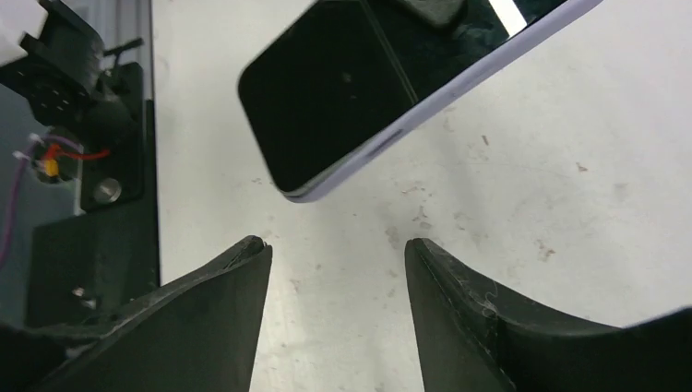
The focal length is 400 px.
the point at (41, 246) camera range: 42 cm
camera proximity the point at (521, 64) vs the point at (654, 279): the point at (654, 279)
the point at (28, 174) camera depth: 46 cm
nearer item, the point at (293, 48) vs the point at (541, 191): the point at (293, 48)
lens-to-point at (149, 148) distance: 45 cm
